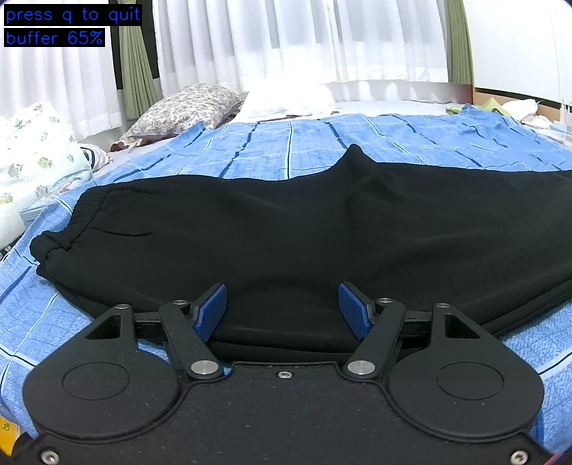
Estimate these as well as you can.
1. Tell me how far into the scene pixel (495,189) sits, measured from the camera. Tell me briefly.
About 24.4 cm from the camera.
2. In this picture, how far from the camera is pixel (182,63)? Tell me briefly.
It's 154.1 cm away.
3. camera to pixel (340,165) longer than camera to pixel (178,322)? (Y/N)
Y
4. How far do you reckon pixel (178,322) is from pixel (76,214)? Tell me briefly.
approx 29.4 cm
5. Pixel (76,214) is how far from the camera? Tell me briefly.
About 26.2 cm from the camera.
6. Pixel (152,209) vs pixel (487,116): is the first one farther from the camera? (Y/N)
N
